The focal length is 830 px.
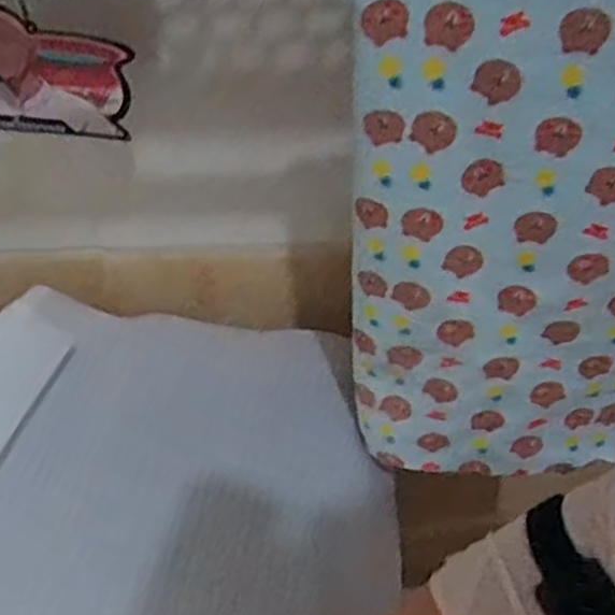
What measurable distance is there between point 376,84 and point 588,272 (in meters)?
0.162

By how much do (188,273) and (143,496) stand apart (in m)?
0.211

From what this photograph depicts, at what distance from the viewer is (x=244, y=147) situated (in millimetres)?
612

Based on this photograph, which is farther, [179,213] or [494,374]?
[179,213]

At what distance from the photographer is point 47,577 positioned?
0.519m

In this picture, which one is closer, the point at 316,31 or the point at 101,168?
the point at 316,31

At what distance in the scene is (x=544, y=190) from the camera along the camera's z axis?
0.429m

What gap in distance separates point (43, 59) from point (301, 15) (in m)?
0.158

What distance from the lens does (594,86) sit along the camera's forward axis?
1.282 feet

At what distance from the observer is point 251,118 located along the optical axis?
0.593 metres

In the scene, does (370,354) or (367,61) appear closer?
(367,61)

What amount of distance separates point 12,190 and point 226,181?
162mm

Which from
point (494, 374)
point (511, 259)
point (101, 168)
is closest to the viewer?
point (511, 259)

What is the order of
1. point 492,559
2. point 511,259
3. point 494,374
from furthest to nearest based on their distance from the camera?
1. point 494,374
2. point 511,259
3. point 492,559

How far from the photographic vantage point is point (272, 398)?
0.601 m

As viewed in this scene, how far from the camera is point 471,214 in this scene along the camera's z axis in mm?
444

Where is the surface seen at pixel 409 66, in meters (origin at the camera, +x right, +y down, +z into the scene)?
(0.048, -0.112, 0.393)

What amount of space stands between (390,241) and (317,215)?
0.638ft

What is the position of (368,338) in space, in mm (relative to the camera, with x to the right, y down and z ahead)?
(39, 20, 522)

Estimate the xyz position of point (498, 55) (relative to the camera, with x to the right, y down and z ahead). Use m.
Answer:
(0.088, -0.116, 0.386)

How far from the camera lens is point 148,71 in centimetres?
57.8

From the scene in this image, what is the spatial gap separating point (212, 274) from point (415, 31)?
1.157 ft

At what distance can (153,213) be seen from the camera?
2.167 ft
